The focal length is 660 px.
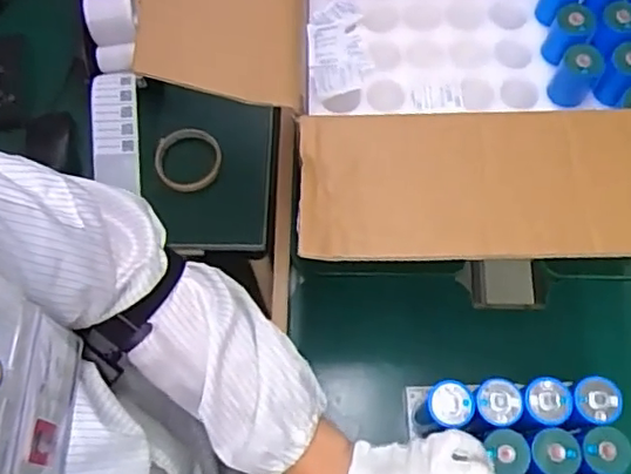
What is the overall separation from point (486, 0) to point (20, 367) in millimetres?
635

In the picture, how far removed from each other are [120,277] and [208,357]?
88mm

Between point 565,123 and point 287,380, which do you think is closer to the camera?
point 287,380

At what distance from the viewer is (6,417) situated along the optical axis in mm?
352

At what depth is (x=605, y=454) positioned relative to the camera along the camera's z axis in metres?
0.546

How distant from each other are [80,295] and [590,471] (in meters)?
0.427

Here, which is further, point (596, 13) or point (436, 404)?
point (596, 13)

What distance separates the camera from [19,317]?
367 millimetres

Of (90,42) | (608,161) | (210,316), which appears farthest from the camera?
(90,42)

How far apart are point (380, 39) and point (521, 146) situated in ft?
0.841

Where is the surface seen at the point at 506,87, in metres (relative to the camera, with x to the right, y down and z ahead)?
(0.207, -0.162, 0.712)

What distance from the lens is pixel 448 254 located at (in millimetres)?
505

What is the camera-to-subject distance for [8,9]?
38.21 inches

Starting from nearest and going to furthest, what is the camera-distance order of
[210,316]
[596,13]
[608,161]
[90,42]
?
1. [210,316]
2. [608,161]
3. [596,13]
4. [90,42]

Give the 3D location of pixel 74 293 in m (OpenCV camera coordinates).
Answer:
(-0.155, 0.036, 0.421)

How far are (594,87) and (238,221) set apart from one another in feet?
1.658

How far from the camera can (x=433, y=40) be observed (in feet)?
2.421

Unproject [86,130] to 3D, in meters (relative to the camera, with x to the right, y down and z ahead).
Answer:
(-0.305, -0.141, 0.874)

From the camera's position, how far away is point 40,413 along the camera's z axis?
0.382m

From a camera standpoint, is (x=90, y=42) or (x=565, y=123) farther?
(x=90, y=42)

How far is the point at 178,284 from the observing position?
19.52 inches

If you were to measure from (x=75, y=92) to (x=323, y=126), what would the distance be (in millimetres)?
464

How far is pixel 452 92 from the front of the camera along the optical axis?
0.718 meters
